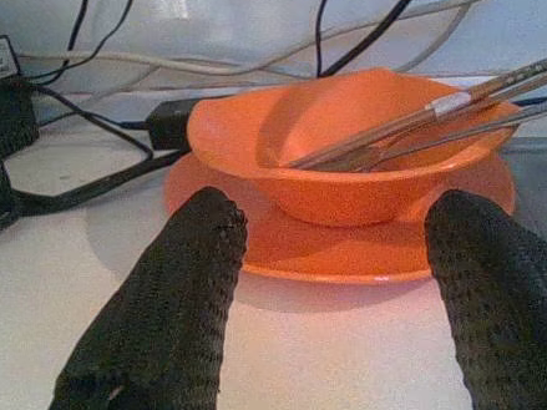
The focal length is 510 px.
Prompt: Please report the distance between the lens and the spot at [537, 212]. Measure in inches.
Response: That's 12.1 inches.

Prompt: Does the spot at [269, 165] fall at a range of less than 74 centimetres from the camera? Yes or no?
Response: yes

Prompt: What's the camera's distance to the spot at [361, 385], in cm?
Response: About 20.1 centimetres from the camera.

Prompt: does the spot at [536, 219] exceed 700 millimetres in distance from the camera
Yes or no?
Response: no

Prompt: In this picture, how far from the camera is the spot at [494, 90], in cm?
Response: It's 31.1 centimetres away.

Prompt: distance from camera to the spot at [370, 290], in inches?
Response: 9.9 inches from the camera.

